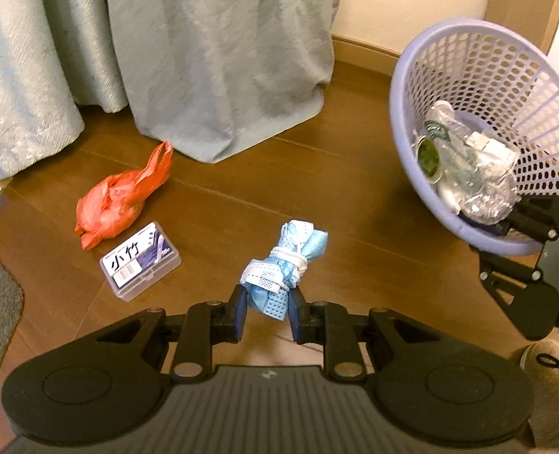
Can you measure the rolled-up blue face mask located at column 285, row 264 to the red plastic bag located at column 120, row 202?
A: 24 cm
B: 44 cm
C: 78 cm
A

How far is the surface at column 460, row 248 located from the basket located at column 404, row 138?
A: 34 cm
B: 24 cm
B

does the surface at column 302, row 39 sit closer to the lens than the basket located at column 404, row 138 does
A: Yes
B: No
B

